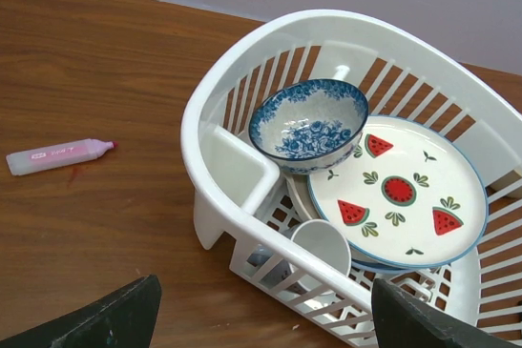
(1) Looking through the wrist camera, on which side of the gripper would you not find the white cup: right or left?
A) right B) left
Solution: B) left
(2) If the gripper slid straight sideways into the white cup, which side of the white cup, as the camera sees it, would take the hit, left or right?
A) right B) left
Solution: B) left
